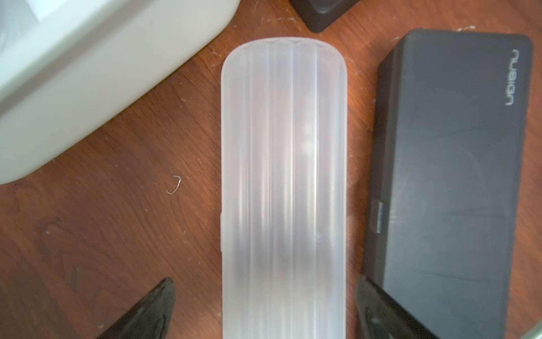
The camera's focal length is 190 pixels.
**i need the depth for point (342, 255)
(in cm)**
12.7 cm.

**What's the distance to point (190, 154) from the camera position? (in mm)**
136 mm.

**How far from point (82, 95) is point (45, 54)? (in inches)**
1.2 in.

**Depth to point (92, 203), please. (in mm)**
142 mm.

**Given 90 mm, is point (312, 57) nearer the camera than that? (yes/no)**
No.

